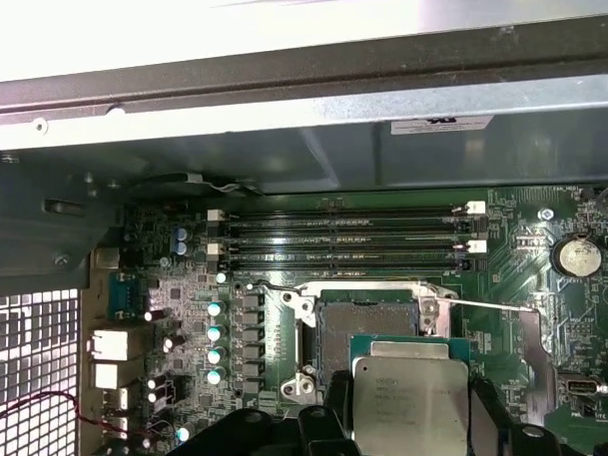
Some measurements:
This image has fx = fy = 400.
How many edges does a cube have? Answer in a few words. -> Twelve edges
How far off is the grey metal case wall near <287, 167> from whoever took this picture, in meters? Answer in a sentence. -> The camera is 0.181 metres from the grey metal case wall near <287, 167>.
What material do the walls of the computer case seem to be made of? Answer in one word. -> Metal
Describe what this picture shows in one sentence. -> A black gripper holds a square processor above the open socket of a green motherboard inside a computer case.
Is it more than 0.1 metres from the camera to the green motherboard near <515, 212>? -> yep
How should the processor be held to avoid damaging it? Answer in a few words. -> Gently, by its edges
